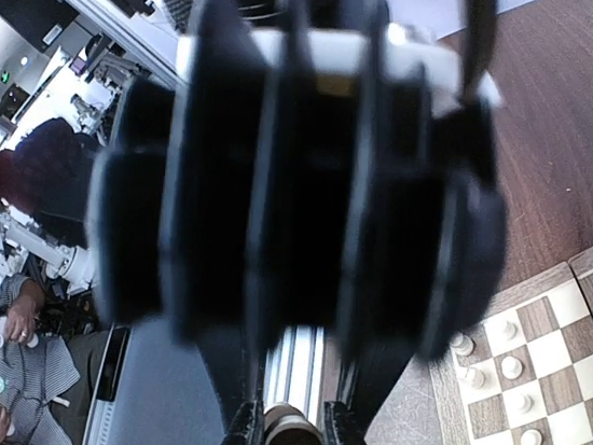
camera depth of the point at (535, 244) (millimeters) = 295
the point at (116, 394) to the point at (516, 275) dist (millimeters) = 683
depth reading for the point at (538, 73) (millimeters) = 378
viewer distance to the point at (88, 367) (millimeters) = 781
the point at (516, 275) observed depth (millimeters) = 294
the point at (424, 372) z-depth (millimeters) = 304
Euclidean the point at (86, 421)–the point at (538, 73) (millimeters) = 1078
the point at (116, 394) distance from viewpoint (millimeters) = 590
